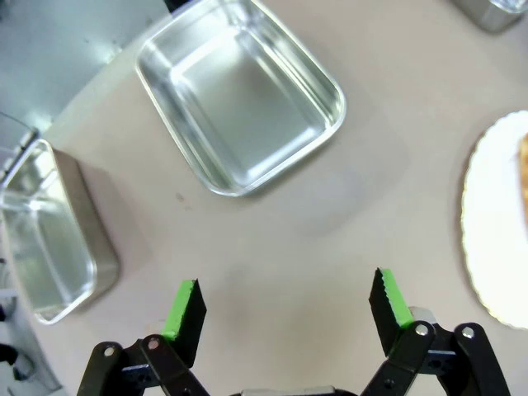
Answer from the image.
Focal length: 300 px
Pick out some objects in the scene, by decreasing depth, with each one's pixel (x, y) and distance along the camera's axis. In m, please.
- rectangular metal tray: [63, 256], 0.301 m
- rectangular metal tray: [241, 97], 0.276 m
- white scalloped plate: [494, 228], 0.215 m

